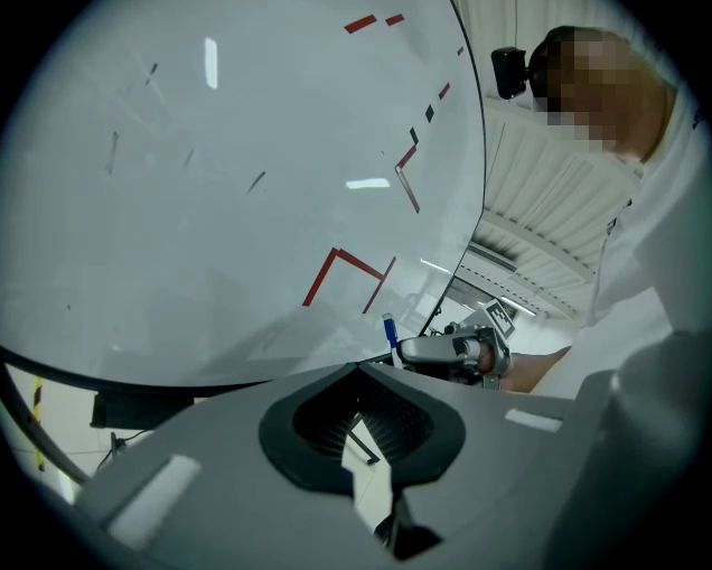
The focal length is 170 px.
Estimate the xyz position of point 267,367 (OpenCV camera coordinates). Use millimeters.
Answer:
(-122, 114, 204)

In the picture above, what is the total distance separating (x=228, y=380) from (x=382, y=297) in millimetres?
292

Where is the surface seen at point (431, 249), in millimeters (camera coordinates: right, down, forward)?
(202, -96, 423)

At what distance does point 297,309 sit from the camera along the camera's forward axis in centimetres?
20.0

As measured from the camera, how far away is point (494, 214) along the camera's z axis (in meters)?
2.087

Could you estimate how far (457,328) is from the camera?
0.787ft

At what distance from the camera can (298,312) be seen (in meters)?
0.204

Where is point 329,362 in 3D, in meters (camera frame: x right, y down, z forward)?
(-0.052, 0.151, 0.312)

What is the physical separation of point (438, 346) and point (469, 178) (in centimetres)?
54.7

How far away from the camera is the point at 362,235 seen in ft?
0.726

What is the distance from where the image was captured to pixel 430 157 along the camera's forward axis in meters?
0.244

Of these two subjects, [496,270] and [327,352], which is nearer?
[327,352]

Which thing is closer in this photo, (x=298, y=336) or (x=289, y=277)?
(x=289, y=277)

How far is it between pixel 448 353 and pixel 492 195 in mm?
2742

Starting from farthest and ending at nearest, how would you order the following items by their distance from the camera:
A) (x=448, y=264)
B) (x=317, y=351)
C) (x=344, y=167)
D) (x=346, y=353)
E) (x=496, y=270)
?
(x=496, y=270)
(x=448, y=264)
(x=346, y=353)
(x=317, y=351)
(x=344, y=167)

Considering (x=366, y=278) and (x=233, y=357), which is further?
(x=366, y=278)

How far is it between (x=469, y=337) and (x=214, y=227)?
0.285 meters

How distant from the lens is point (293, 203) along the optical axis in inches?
5.49

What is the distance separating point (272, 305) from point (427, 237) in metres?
0.353

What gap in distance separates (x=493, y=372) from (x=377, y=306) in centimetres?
23.3

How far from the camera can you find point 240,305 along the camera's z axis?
145mm

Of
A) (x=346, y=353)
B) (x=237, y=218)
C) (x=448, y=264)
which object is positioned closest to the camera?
(x=237, y=218)

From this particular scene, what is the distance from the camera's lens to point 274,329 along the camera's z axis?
0.188 m
